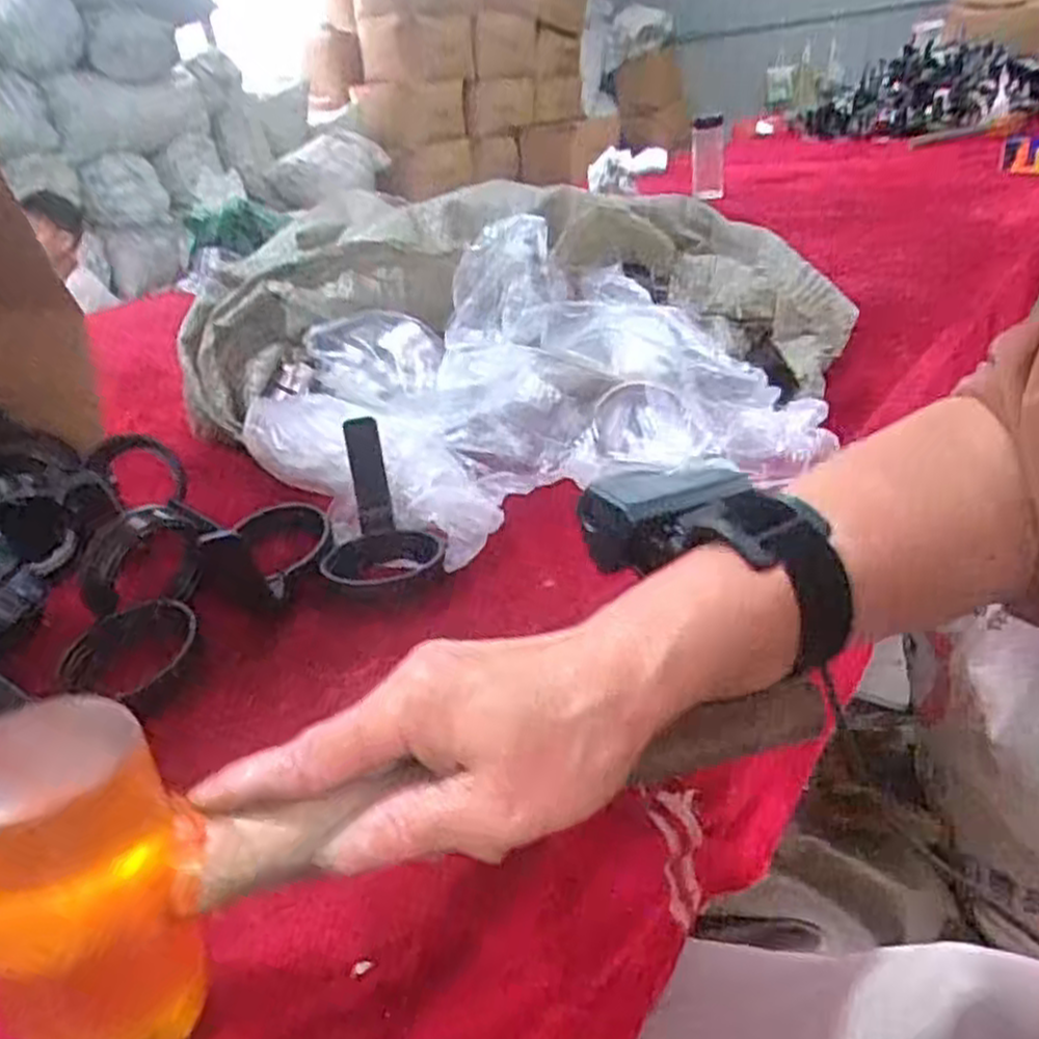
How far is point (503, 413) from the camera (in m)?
0.534
